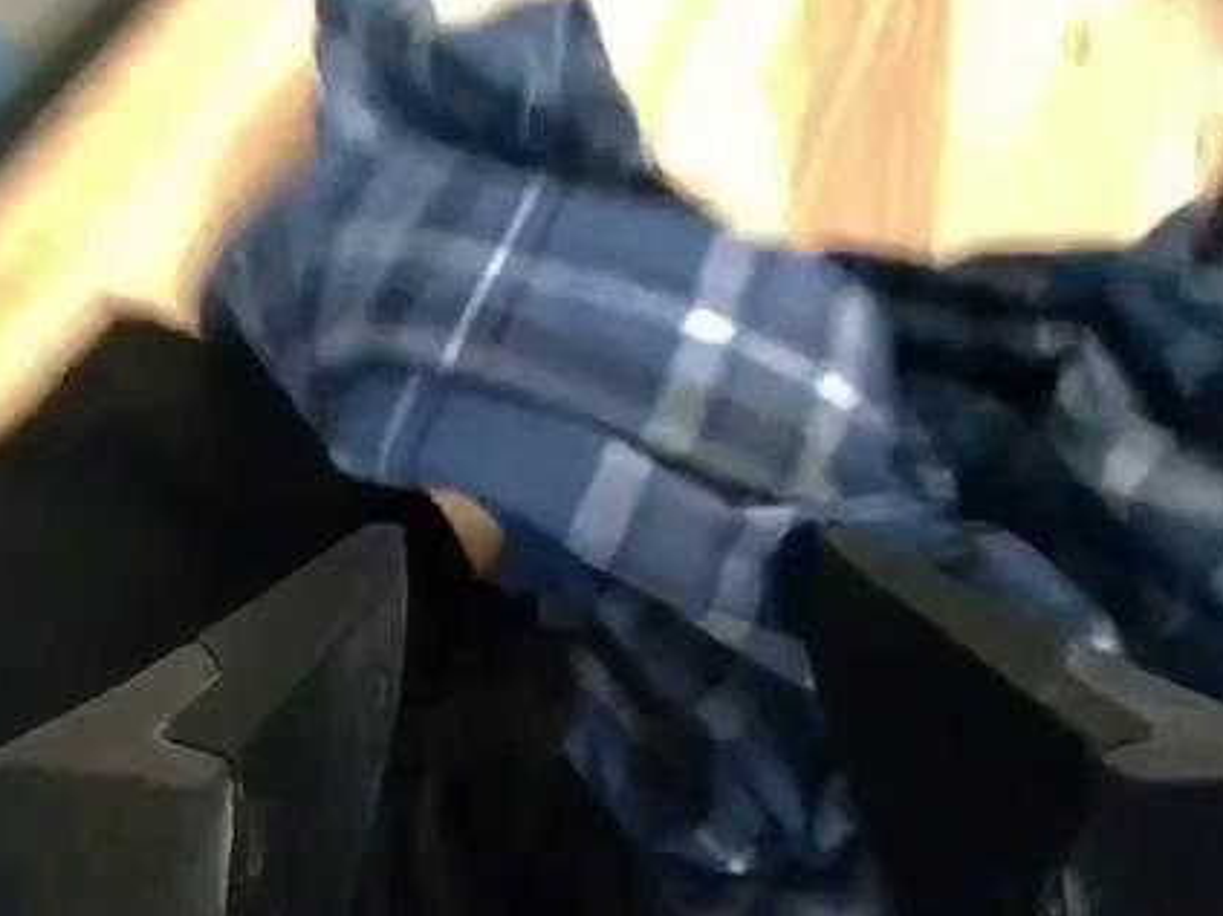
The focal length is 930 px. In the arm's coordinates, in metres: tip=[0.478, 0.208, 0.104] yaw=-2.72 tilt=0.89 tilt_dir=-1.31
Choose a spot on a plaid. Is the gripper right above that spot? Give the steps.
Plaid: at (646, 403)
Spot straight below the gripper: (599, 563)
Offset right in the picture ≈ 0.002 m
Offset up in the picture ≈ 0.014 m
Picture right, in the arm's axes = (cos(yaw), sin(yaw)) = (cos(-2.72), sin(-2.72)) = (-0.912, -0.409)
Picture up, in the arm's axes = (-sin(yaw), cos(yaw)) = (0.409, -0.912)
Move = offset right * picture right + offset up * picture up = 0.002 * (-0.912, -0.409) + 0.014 * (0.409, -0.912) = (0.004, -0.014) m
Target = tip + move = (0.478, 0.208) + (0.004, -0.014) = (0.482, 0.194) m
Length of the move = sqrt(0.004^2 + (-0.014)^2) = 0.015 m
Lined up (within 0.02 m)? 0.015 < 0.02, so yes
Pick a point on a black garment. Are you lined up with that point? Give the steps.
Black garment: at (70, 547)
Spot straight below the gripper: (599, 563)
Offset right in the picture ≈ -0.083 m
Offset up in the picture ≈ 0.030 m
Picture right, in the arm's axes = (cos(yaw), sin(yaw)) = (cos(-2.72), sin(-2.72)) = (-0.912, -0.409)
Picture up, in the arm's axes = (-sin(yaw), cos(yaw)) = (0.409, -0.912)
Move = offset right * picture right + offset up * picture up = -0.083 * (-0.912, -0.409) + 0.030 * (0.409, -0.912) = (0.088, 0.007) m
Target = tip + move = (0.478, 0.208) + (0.088, 0.007) = (0.566, 0.215) m
Length of the move = sqrt(0.088^2 + 0.007^2) = 0.088 m
Lined up (within 0.02 m)? 0.088 >= 0.02, so no
